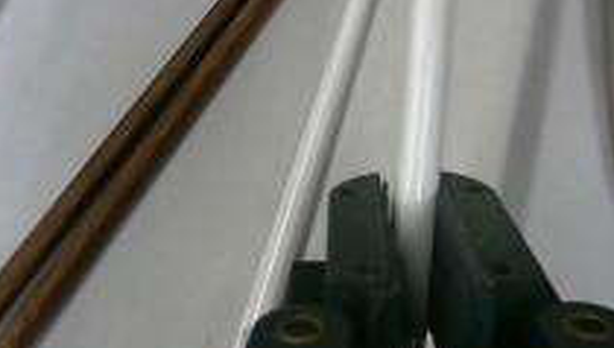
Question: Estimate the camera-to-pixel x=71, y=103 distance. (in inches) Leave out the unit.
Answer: 7.1

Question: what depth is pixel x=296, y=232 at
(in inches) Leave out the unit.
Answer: 6.1

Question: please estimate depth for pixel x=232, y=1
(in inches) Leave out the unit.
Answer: 6.9

